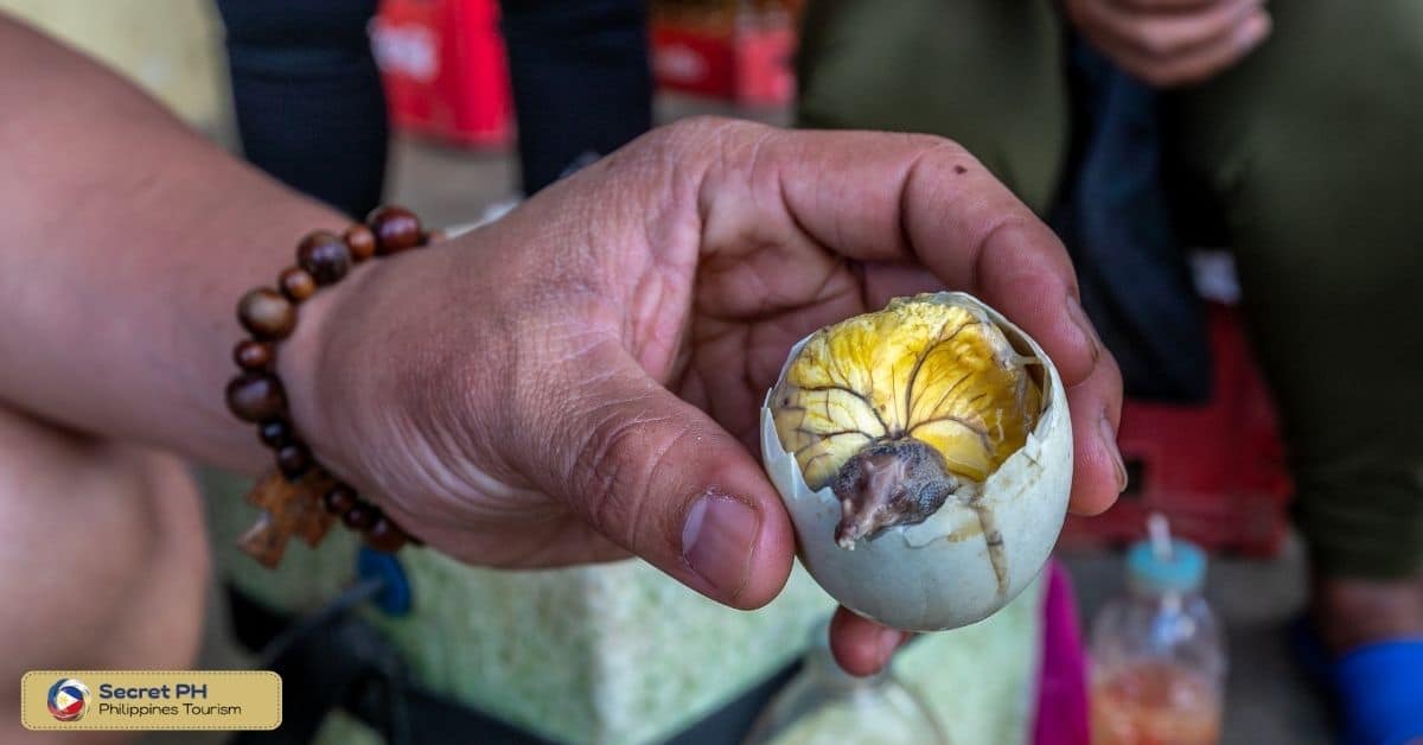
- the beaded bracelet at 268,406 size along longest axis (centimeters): 6.8
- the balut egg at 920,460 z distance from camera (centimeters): 30.1
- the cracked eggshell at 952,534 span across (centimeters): 4.5
